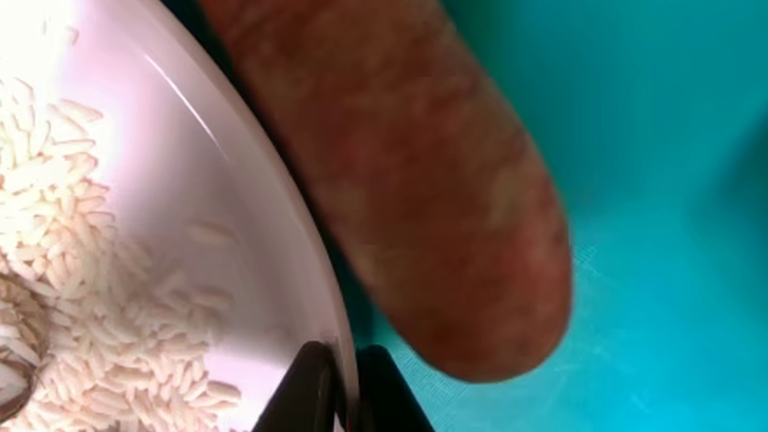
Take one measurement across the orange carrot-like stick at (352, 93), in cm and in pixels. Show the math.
True size ≈ 2.4 cm
Opposite edges: (278, 137), (457, 33)
Size in pixels = √((457 − 278)² + (137 − 33)²) = 207 px
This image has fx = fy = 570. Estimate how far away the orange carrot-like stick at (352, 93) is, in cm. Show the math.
Distance = focal length × true size ÷ size in pixels = 570 × 2.4 ÷ 207 = 6.6 cm
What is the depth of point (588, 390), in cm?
10.5
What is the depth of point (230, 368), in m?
0.10
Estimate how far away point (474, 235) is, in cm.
6.3
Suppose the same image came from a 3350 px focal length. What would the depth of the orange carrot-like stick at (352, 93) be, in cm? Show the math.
Distance = focal length × true size ÷ size in pixels = 3350 × 2.4 ÷ 207 = 38.8 cm
